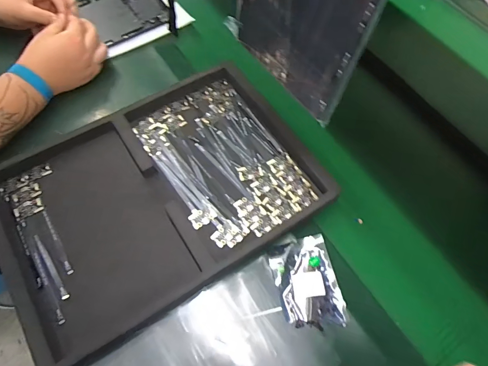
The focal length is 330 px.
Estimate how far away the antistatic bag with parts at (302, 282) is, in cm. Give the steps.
Endpoints: (292, 239), (322, 331)
Actual size ≈ 13.0 cm
Size in the image = √((322 - 292)² + (331 - 239)²) = 97 px
Distance from the camera = focal length × actual size / size in the image = 330 × 13.0 / 97 = 44.2 cm
